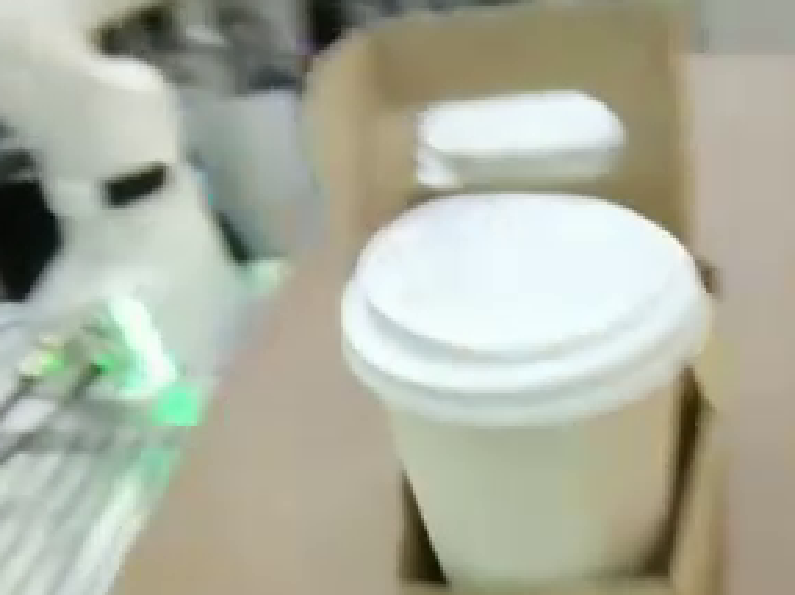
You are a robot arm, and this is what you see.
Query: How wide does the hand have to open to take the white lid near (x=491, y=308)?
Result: roughly 8.9 cm
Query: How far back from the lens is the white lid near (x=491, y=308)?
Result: roughly 23.3 cm
